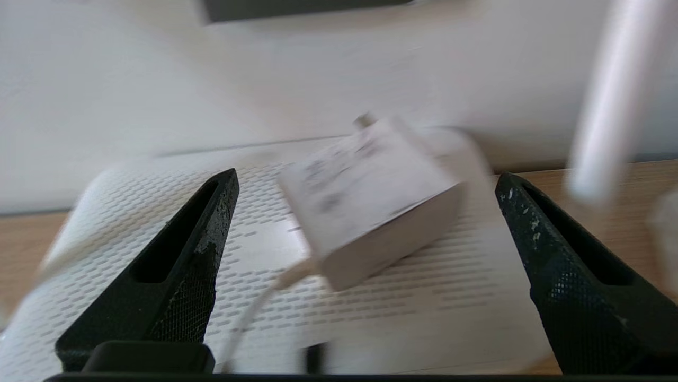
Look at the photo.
From the camera's point of view, is the spot at pixel column 267, row 346 or the spot at pixel column 152, row 54 farther away?
a) the spot at pixel column 267, row 346
b) the spot at pixel column 152, row 54
a
What is the distance between the camera and the spot at pixel column 651, row 90?
a) 121 millimetres
b) 186 millimetres
c) 435 millimetres
d) 284 millimetres
b
What's the camera depth reading for the spot at pixel column 440, row 15?
a) 154 millimetres
b) 82 millimetres
a
Tell me how far into the scene the spot at pixel column 74, row 191 sits, measured from the camera.
a) 319 millimetres
b) 493 millimetres
c) 206 millimetres
c
Please tell me the depth of the spot at pixel column 153, row 18 as seen from the camera.
a) 81 millimetres
b) 146 millimetres
b
How far back from the lens is the spot at pixel column 563, row 147?
a) 213 millimetres
b) 121 millimetres
c) 662 millimetres
d) 376 millimetres
a
Any idea how far the spot at pixel column 74, row 191 is from the spot at pixel column 651, row 90?
a) 1529 millimetres
b) 334 millimetres
c) 715 millimetres
b
